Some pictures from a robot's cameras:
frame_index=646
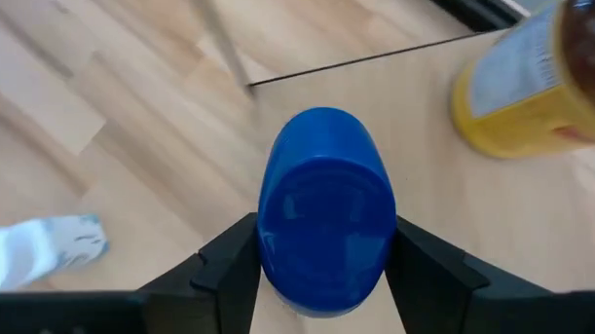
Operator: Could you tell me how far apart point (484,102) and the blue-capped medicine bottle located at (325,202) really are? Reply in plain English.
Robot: The blue-capped medicine bottle located at (325,202) lies at a distance from point (484,102) of about 13.4 centimetres.
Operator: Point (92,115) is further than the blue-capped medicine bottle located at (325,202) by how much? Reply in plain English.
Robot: Along the viewing axis, point (92,115) lies beyond the blue-capped medicine bottle located at (325,202) by 18.5 centimetres.
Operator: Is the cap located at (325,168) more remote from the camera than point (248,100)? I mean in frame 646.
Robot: no
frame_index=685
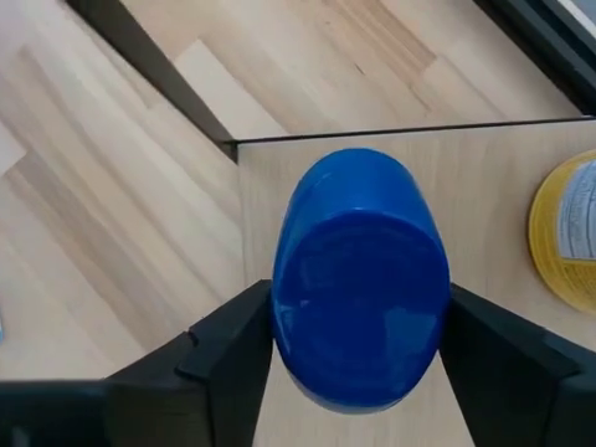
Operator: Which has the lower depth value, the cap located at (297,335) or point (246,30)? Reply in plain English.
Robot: In the depth comparison of the cap located at (297,335) and point (246,30), the closer one is the cap located at (297,335).
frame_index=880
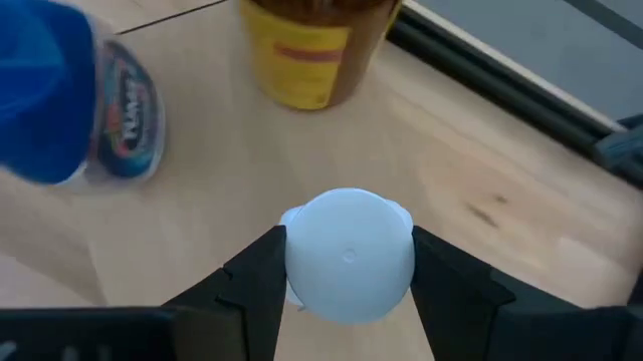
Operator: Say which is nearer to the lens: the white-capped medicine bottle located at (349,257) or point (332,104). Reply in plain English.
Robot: In the depth comparison of the white-capped medicine bottle located at (349,257) and point (332,104), the closer one is the white-capped medicine bottle located at (349,257).
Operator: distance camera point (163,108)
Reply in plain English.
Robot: Point (163,108) is at a depth of 18.3 centimetres.
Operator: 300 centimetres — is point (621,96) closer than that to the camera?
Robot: yes
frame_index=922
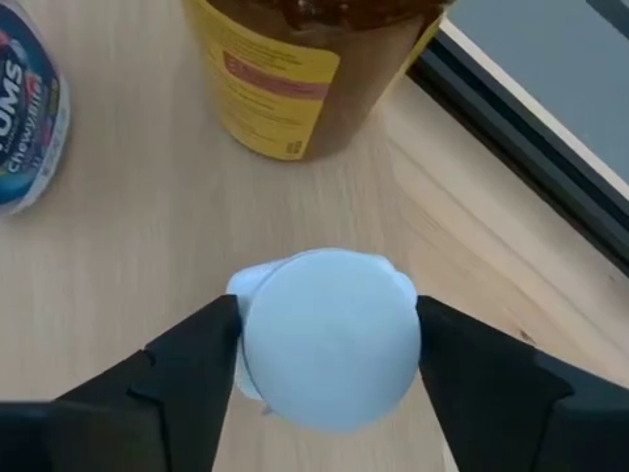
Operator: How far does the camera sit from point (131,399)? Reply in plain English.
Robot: The z-distance from the camera to point (131,399) is 5.6 centimetres.
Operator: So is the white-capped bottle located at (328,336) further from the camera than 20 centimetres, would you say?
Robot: no
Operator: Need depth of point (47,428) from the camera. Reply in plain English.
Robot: Point (47,428) is at a depth of 3.4 centimetres.
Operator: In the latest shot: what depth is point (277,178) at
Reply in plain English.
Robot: The z-distance from the camera to point (277,178) is 17.7 centimetres.
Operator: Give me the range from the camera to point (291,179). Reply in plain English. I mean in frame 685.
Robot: Seen from the camera, point (291,179) lies at a depth of 18.4 centimetres.
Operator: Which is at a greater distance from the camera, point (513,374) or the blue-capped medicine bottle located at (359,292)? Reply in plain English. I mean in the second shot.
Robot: Between point (513,374) and the blue-capped medicine bottle located at (359,292), the greater distance from the camera belongs to the blue-capped medicine bottle located at (359,292).
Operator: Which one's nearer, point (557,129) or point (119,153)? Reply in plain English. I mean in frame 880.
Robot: Of point (557,129) and point (119,153), the lower depth value goes to point (119,153).
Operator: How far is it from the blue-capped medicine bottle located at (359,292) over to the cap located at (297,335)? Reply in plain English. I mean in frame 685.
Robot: From the blue-capped medicine bottle located at (359,292) to the cap located at (297,335) it is 1.7 centimetres.
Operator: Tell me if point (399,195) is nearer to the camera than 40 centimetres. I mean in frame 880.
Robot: yes
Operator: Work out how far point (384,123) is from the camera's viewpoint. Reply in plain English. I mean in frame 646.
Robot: In camera coordinates, point (384,123) has a depth of 21.4 centimetres.
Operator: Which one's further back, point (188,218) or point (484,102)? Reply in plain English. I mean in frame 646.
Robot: Of point (188,218) and point (484,102), the more remote from the camera is point (188,218).
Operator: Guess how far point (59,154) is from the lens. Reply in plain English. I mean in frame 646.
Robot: The image puts point (59,154) at a depth of 26.9 centimetres.
